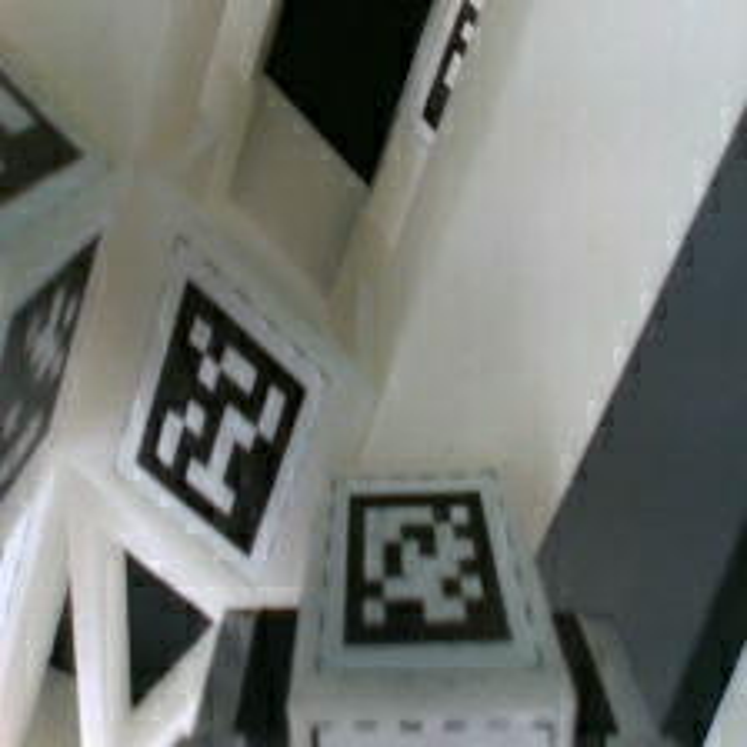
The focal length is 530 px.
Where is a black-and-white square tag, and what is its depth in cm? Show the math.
Location: (225, 415)
Edges: (141, 386), (307, 436)
Apparent size = √((307 − 141)² + (436 − 386)²) = 173 px
Actual size ≈ 2.5 cm
Depth = focal length × actual size ÷ apparent size = 530 × 2.5 ÷ 173 = 7.7 cm
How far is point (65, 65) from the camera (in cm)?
7.2
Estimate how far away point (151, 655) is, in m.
0.205
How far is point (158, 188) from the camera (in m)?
0.075
